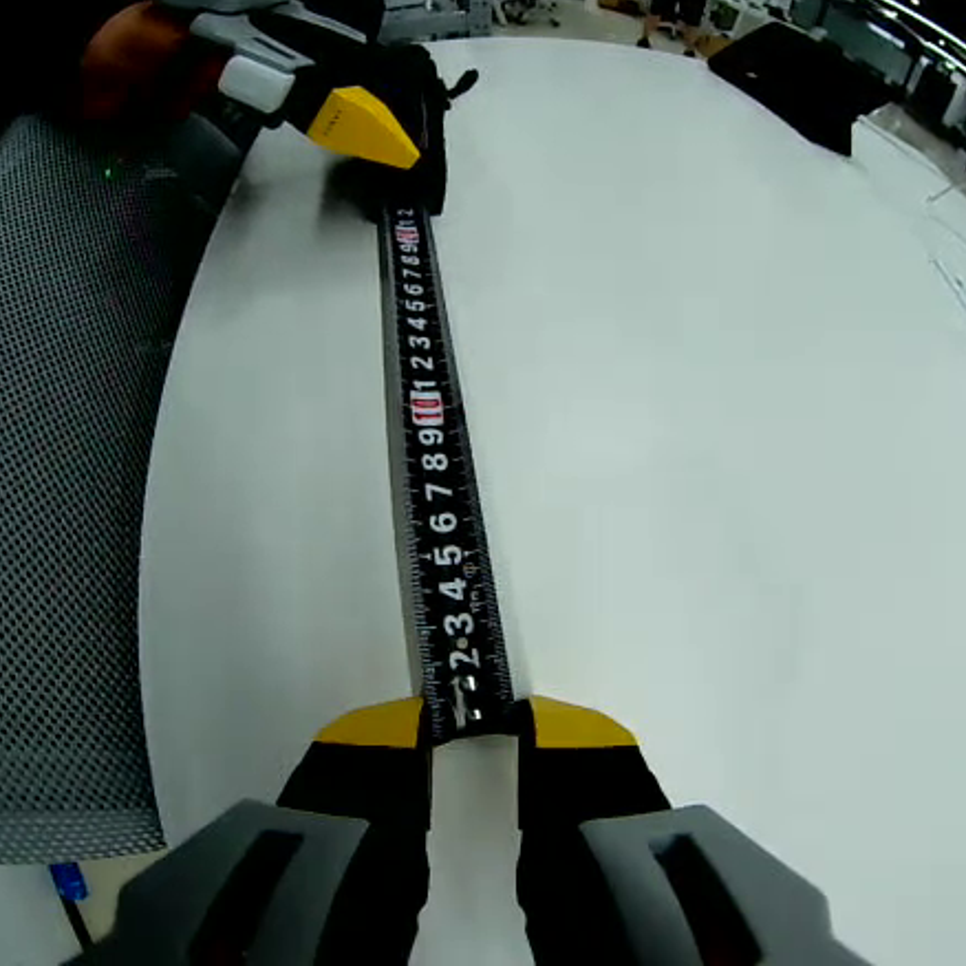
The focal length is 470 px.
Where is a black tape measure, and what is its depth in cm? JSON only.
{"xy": [451, 589], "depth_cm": 12.0}
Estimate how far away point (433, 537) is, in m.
0.127
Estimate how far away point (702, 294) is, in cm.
19.1
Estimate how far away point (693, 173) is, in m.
0.238
